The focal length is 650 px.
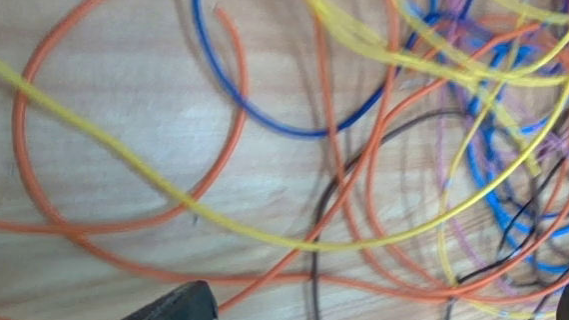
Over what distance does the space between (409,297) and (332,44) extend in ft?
0.271

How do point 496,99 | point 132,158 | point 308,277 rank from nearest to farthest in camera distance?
point 132,158 < point 308,277 < point 496,99

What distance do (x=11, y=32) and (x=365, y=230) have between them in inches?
4.14

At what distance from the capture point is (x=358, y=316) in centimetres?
19.6

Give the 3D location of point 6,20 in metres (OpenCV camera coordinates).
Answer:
(-0.057, -0.029, 0.150)

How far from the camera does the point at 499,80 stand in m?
0.207

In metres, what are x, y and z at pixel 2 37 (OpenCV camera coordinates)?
(-0.058, -0.025, 0.150)

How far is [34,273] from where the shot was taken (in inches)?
6.03

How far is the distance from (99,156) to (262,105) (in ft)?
0.143

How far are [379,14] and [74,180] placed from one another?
0.097 meters

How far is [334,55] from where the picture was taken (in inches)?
7.41

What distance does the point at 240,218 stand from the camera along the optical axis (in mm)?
176

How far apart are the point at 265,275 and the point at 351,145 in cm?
4.6

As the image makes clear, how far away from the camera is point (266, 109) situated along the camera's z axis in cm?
17.9

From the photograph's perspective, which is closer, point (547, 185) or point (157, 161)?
point (157, 161)

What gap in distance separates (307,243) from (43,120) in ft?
0.240

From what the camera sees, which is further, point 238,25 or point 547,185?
point 547,185

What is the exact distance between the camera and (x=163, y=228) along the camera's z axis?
167 millimetres

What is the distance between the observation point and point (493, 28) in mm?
216

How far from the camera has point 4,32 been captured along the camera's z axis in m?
0.150

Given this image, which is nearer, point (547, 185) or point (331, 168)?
point (331, 168)

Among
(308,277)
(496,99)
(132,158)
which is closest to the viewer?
(132,158)

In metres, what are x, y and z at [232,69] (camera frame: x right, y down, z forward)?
(-0.013, -0.023, 0.174)
